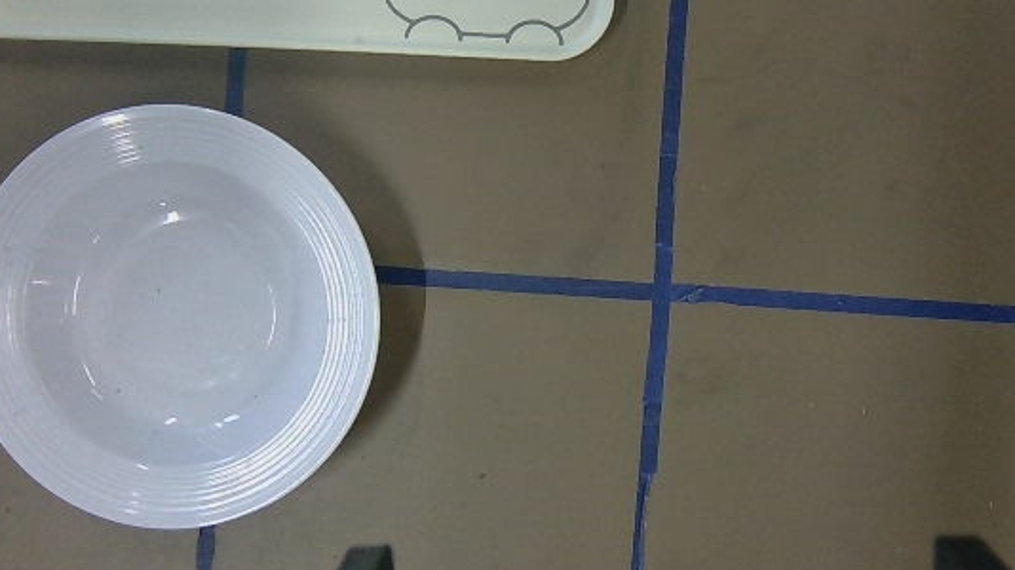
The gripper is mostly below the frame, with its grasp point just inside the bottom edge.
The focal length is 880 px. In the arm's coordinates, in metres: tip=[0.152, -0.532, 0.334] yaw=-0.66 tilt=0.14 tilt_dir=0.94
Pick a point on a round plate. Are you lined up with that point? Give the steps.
Round plate: pixel (172, 314)
Going straight down, the gripper lands at: (620, 373)
Error right in the picture ≈ -0.250 m
Error up in the picture ≈ 0.039 m
Picture right, in the arm's axes = (cos(yaw), sin(yaw)) = (cos(-0.66), sin(-0.66)) = (0.790, -0.613)
Picture up, in the arm's axes = (-sin(yaw), cos(yaw)) = (0.613, 0.790)
Move = error right · picture right + error up · picture up = -0.250 · (0.790, -0.613) + 0.039 · (0.613, 0.790) = (-0.174, 0.184) m
New position = tip + move = (0.152, -0.532) + (-0.174, 0.184) = (-0.022, -0.348) m
Length of the move = √((-0.174)² + 0.184²) = 0.253 m
Lined up (within 0.02 m)? 0.253 ≥ 0.02, so no
